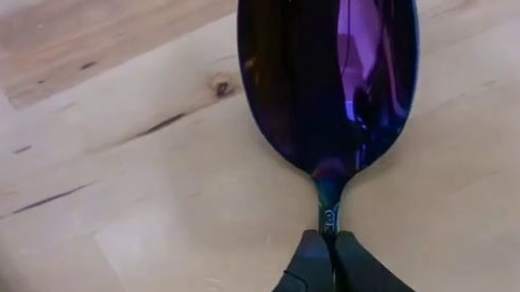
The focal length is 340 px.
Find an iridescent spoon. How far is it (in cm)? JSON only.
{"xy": [329, 50], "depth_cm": 8.5}
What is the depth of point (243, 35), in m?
0.087
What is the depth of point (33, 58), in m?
0.097
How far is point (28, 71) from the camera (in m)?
0.099
